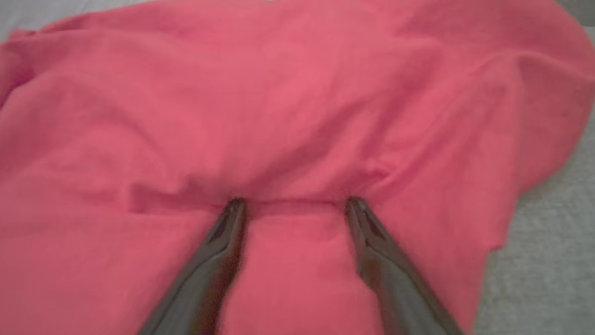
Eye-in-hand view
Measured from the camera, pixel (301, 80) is 10 centimetres away.
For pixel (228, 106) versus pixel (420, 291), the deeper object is pixel (228, 106).
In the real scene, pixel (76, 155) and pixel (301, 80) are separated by 10 centimetres, point to point.
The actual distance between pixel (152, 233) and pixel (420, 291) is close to 9 centimetres.
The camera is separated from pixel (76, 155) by 11 centimetres.
